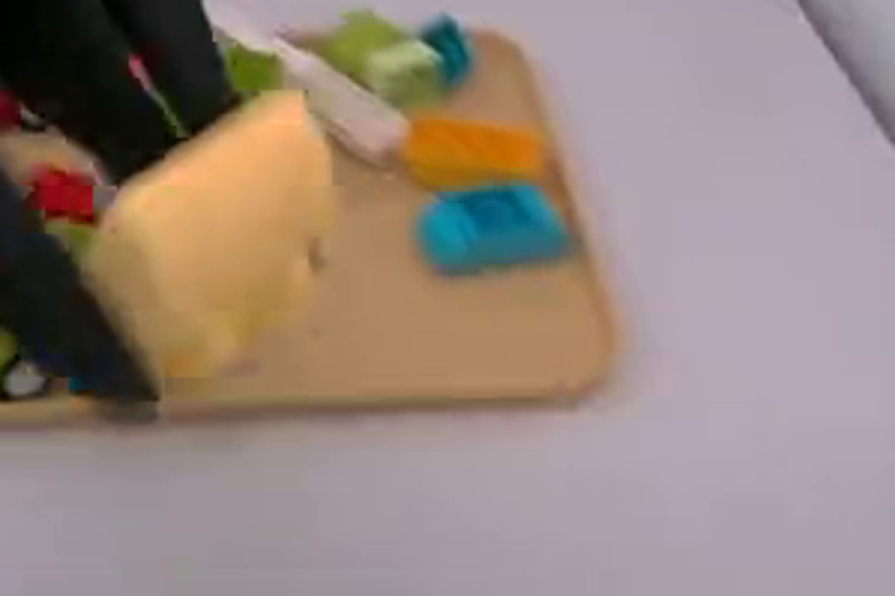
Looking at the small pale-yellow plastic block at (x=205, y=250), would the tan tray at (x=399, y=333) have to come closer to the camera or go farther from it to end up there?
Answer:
Closer
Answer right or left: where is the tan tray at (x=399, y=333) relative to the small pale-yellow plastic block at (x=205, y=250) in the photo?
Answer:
Right
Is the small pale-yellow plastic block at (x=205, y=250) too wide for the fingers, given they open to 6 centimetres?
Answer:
No
